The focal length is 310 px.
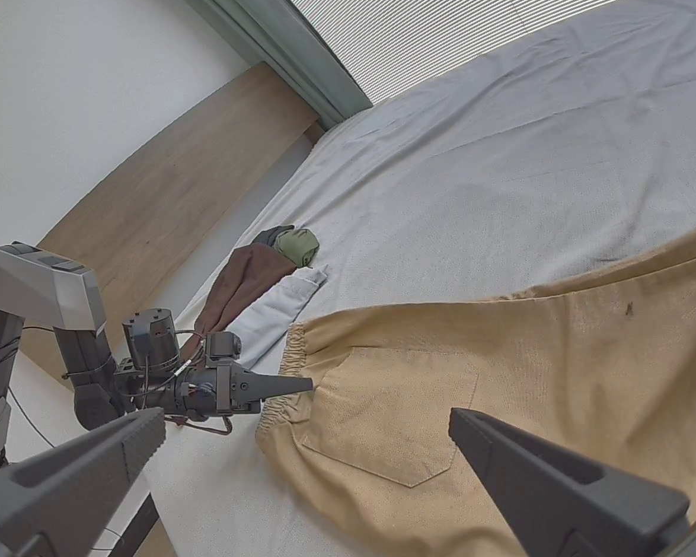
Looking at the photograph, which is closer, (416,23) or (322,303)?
(322,303)

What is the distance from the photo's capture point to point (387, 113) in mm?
1003

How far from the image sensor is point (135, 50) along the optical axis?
848 millimetres

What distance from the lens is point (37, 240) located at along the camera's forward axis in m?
0.644

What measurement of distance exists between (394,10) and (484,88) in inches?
27.20

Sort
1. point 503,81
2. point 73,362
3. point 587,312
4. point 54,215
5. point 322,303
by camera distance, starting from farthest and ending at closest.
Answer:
1. point 54,215
2. point 503,81
3. point 322,303
4. point 73,362
5. point 587,312

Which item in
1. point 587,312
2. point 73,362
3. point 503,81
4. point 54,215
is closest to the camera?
point 587,312

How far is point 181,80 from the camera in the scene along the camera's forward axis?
3.256ft

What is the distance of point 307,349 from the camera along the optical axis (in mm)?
348

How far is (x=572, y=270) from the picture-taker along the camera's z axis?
0.256 m

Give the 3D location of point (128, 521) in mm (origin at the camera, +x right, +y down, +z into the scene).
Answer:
(-738, 885, 750)

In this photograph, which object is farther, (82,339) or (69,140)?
(69,140)

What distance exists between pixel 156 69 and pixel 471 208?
128.9 centimetres

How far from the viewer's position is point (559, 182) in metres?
0.330

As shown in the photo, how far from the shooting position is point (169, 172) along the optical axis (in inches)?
36.31

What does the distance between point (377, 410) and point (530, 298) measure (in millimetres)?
161

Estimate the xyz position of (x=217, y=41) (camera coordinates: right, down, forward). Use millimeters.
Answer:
(-584, -1109, 1110)

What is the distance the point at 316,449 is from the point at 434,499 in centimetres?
11.3

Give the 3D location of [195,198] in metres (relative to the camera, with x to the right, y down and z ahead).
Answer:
(-0.539, -0.283, 0.981)

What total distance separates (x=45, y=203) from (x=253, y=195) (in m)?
0.750

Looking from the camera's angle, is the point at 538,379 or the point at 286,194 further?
the point at 286,194

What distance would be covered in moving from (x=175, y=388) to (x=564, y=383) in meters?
0.352

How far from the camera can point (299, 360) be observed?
0.350 m
